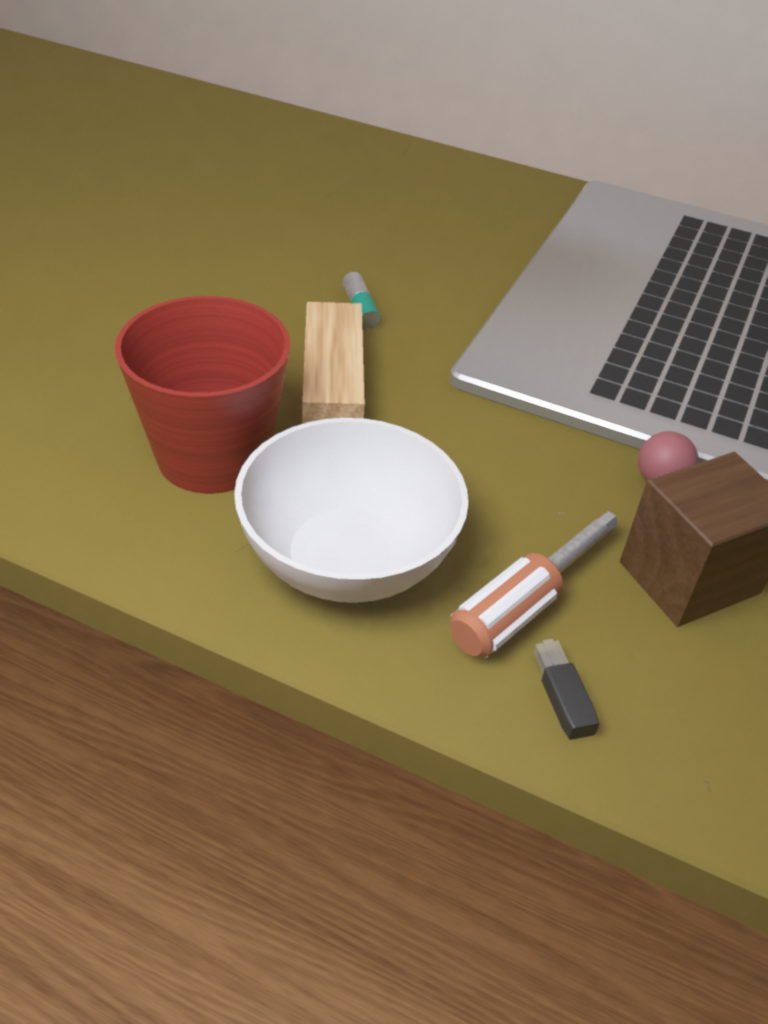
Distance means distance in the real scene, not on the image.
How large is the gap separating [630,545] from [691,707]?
9.0 cm

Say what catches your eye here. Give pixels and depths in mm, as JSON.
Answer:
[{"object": "ball", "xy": [666, 454], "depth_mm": 540}, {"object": "screwdriver", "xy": [519, 593], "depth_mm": 463}]

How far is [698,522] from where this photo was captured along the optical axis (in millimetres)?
456

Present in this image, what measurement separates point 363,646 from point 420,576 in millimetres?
45

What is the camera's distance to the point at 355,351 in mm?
590

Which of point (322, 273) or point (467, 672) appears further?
point (322, 273)

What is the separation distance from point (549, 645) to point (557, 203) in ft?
1.553

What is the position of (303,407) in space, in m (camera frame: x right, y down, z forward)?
(-0.046, -0.059, 0.554)

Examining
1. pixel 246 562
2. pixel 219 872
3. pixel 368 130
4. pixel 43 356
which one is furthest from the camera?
pixel 219 872

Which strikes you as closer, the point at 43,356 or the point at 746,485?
the point at 746,485

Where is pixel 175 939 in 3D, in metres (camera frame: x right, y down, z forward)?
(-0.234, 0.480, 1.095)

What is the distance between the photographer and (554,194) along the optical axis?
0.817m

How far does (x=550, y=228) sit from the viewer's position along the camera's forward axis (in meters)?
0.775

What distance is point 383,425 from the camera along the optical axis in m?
0.515

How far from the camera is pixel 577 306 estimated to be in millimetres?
674

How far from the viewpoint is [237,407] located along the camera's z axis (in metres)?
0.487

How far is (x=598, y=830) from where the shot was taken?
416 mm

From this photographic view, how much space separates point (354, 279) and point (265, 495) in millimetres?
235
